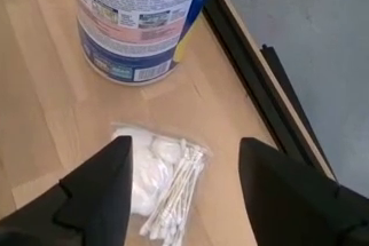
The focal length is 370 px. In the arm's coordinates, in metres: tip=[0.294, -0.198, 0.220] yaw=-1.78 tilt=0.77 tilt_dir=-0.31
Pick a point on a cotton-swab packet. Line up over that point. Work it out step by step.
Cotton-swab packet: at (163, 183)
Spot straight below the gripper: (141, 215)
Error right in the image ≈ 0.017 m
Error up in the image ≈ 0.026 m
Image right, in the arm's axes = (cos(yaw), sin(yaw)) = (cos(-1.78), sin(-1.78)) = (-0.208, -0.978)
Image up, in the arm's axes = (-sin(yaw), cos(yaw)) = (0.978, -0.208)
Move = error right × image right + error up × image up = 0.017 × (-0.208, -0.978) + 0.026 × (0.978, -0.208) = (0.022, -0.022) m
New position = tip + move = (0.294, -0.198) + (0.022, -0.022) = (0.316, -0.220) m
Length of the move = √(0.022² + (-0.022)²) = 0.031 m
Lined up already (within 0.02 m)? 0.031 ≥ 0.02, so no
